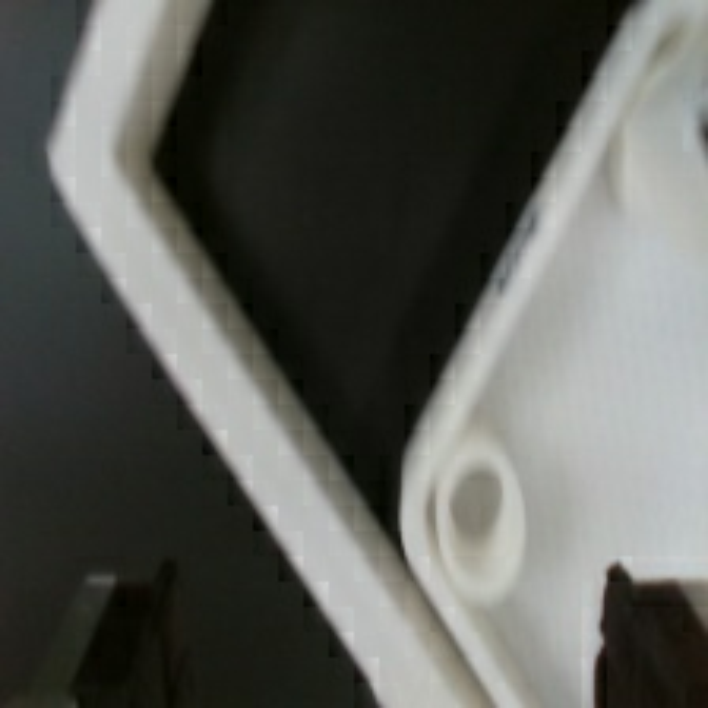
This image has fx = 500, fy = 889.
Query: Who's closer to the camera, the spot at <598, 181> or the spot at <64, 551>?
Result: the spot at <598, 181>
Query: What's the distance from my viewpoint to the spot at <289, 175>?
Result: 0.215 m
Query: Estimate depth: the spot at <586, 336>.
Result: 0.205 m
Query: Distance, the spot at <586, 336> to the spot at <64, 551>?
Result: 0.246 m
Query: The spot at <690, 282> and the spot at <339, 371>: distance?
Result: 0.143 m
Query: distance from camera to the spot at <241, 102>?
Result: 0.215 m
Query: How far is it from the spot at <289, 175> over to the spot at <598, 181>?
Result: 0.127 m
